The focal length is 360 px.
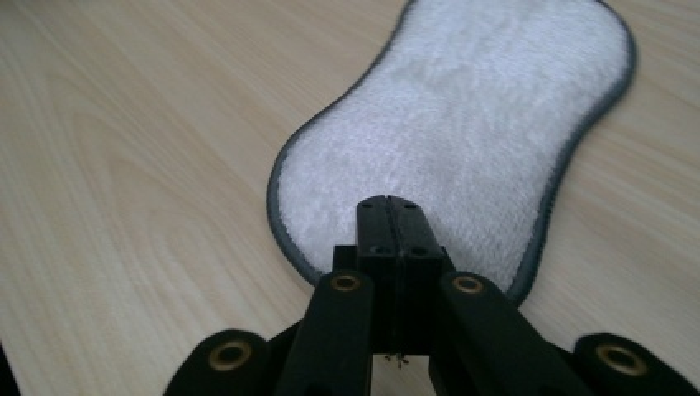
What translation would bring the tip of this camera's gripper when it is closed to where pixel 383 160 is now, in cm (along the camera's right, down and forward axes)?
(0.5, -2.1, 3.1)

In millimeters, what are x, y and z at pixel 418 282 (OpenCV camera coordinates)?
(14, 18, 74)

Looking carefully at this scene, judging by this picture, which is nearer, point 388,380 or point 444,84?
point 388,380

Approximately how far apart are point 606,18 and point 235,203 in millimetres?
185

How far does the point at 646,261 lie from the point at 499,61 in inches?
3.86

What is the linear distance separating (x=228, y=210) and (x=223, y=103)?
5.8cm

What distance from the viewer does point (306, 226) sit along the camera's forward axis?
135mm

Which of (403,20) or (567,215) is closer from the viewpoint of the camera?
(567,215)

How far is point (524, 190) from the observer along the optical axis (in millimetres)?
134

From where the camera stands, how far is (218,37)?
19.3cm

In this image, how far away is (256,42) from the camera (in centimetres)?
18.8

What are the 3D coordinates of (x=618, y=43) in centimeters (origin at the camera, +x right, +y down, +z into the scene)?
(11.8, -6.8, 15.6)

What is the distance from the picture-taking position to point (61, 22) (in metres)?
0.218

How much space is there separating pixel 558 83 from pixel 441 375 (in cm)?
13.7

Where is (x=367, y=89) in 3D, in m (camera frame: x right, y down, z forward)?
(0.008, -0.049, 0.161)

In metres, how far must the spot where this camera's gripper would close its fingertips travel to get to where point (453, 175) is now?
0.043

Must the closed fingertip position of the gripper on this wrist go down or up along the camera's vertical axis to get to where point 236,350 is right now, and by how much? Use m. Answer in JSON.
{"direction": "down", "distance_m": 0.018}

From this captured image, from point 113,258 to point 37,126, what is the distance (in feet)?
0.316

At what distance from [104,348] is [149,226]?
47mm

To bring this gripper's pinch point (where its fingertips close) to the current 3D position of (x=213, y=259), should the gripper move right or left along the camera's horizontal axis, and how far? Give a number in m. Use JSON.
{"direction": "left", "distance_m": 0.061}

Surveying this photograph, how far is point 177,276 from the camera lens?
13.6 centimetres

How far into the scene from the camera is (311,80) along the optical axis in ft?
0.562

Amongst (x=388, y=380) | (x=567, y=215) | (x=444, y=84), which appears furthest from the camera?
(x=444, y=84)

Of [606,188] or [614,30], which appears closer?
[606,188]

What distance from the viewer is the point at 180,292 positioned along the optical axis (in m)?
0.133

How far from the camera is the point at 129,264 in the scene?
0.141 meters

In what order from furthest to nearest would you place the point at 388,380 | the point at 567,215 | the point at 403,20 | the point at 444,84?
the point at 403,20
the point at 444,84
the point at 567,215
the point at 388,380
